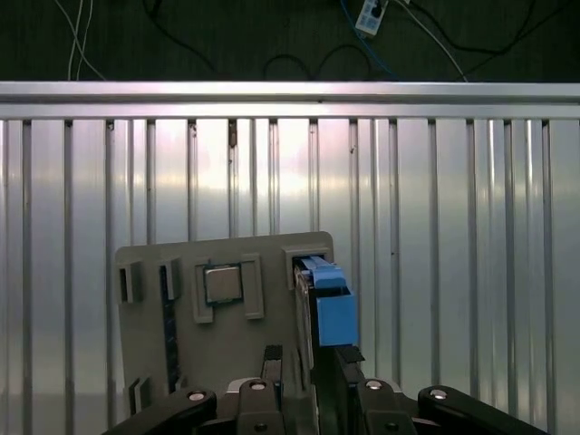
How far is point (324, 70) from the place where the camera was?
1.196 meters

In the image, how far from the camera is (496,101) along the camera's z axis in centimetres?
36.5

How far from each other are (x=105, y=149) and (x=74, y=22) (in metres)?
1.162

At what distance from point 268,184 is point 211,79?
0.972 meters

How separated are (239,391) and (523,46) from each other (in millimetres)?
1536

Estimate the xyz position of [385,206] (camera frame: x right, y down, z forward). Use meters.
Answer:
(0.097, -0.015, 0.357)

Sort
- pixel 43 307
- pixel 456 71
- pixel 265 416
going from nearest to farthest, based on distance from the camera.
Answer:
pixel 265 416 < pixel 43 307 < pixel 456 71

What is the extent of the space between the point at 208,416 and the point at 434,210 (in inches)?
12.41

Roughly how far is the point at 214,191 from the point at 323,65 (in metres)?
0.994

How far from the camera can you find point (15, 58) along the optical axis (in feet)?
3.909

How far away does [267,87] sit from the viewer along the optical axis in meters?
0.354

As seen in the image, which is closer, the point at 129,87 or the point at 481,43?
the point at 129,87

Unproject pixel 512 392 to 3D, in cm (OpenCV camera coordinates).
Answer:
(22.7, 17.3, 35.9)

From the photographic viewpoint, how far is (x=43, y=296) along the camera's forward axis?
34.4cm

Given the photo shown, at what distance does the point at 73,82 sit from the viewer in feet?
1.140

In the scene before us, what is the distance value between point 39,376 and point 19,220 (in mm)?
152

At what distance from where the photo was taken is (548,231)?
36.4 centimetres

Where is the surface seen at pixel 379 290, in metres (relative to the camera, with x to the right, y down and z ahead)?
(0.090, 0.068, 0.356)

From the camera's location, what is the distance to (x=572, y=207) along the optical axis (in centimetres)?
36.4

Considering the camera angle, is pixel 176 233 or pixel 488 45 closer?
pixel 176 233

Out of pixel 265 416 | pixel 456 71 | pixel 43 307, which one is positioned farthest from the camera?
pixel 456 71

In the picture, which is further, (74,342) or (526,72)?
(526,72)

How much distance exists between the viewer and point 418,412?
0.109 meters
